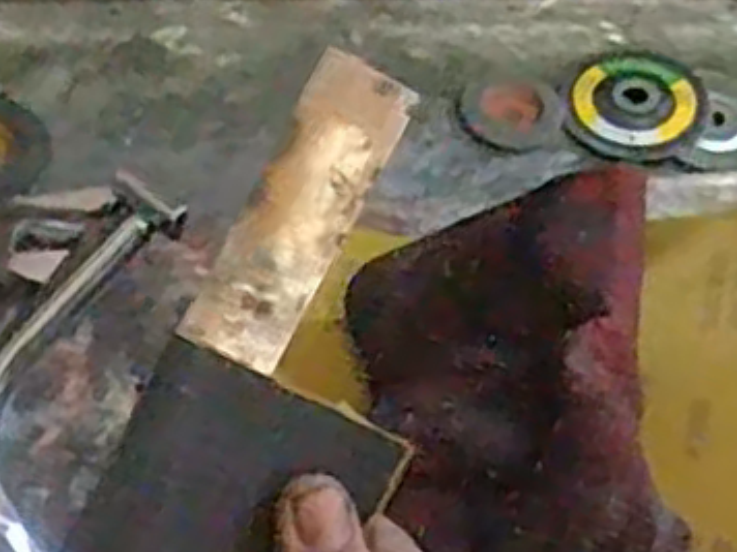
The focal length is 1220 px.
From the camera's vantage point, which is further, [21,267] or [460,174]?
[460,174]

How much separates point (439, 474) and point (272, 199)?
259 mm

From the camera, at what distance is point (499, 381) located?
0.526 meters

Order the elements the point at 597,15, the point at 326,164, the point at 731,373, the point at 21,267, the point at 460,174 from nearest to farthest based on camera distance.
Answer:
1. the point at 326,164
2. the point at 731,373
3. the point at 21,267
4. the point at 460,174
5. the point at 597,15

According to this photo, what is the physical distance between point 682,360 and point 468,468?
111 mm

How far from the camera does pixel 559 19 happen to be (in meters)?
0.825

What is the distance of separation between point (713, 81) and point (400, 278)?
12.11 inches

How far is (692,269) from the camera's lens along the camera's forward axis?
574 mm

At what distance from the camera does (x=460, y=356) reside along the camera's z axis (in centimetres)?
55.4

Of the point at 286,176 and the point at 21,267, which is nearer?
the point at 286,176

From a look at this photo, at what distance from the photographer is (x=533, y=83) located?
79.4 centimetres

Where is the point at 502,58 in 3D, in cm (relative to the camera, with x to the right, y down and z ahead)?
(8.7, -14.2, 80.5)

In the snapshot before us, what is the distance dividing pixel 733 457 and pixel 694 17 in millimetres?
415

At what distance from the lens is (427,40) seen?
80.5cm

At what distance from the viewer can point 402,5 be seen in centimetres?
81.5

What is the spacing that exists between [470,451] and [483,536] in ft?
0.132

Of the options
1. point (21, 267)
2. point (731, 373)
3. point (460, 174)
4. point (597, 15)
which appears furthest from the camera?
point (597, 15)

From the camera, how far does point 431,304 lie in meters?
0.583

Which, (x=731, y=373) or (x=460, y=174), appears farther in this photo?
(x=460, y=174)

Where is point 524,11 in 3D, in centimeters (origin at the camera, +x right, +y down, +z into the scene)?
(10.4, -17.8, 82.7)

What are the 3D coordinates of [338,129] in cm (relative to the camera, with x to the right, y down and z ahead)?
(-0.7, -3.5, 28.9)

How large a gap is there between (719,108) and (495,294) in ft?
1.000

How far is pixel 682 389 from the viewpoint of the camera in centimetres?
54.1
